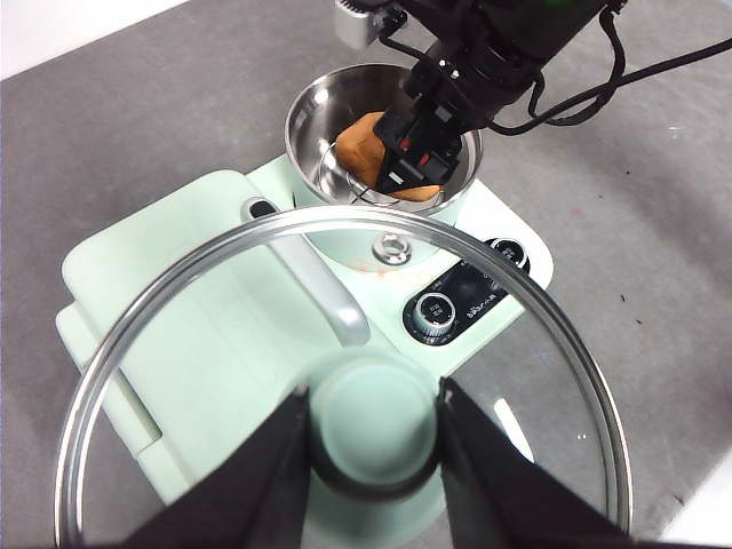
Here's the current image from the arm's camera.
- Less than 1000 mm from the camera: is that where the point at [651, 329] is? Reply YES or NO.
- YES
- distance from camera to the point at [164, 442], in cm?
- Roughly 35 cm
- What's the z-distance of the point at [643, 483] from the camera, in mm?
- Roughly 442 mm
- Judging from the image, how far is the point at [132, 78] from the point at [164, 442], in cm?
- Roughly 45 cm
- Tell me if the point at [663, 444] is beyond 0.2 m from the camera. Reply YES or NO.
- YES
